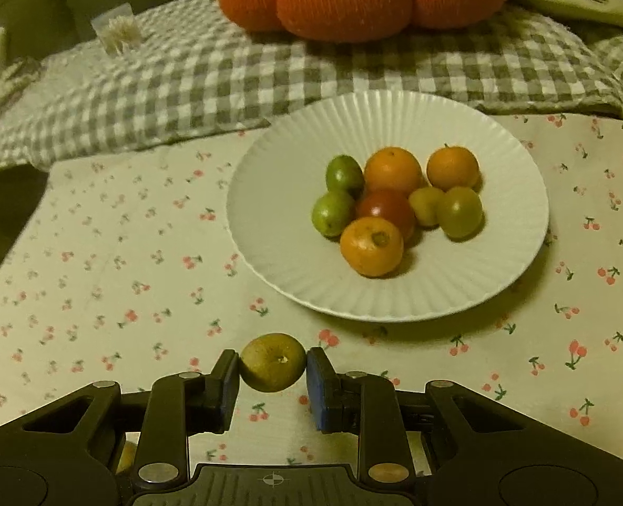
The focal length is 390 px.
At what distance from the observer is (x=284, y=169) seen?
0.287m

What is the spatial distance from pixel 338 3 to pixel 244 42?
0.140 meters

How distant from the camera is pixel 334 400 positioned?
97 millimetres

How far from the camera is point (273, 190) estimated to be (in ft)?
0.900

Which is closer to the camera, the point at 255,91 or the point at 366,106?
the point at 366,106

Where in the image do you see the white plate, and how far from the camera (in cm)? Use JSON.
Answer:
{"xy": [285, 216], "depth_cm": 26.3}

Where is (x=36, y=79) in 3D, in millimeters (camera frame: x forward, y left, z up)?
(718, 660, 438)

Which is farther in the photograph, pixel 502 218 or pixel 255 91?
pixel 255 91

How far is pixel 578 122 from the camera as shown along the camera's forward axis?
0.907 ft

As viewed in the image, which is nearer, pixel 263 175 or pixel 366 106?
pixel 263 175

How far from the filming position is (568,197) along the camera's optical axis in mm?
256

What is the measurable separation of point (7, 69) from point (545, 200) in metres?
1.187

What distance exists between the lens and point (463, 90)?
1.046 feet

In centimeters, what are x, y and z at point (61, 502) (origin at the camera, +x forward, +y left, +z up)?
(4.0, 3.6, -3.7)

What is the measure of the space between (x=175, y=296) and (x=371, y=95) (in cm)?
22.5

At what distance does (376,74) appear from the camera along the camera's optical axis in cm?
34.2

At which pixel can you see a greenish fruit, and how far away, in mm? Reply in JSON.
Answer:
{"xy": [273, 362], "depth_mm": 128}

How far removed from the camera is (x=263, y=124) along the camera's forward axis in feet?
1.208

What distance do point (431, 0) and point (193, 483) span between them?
377 mm
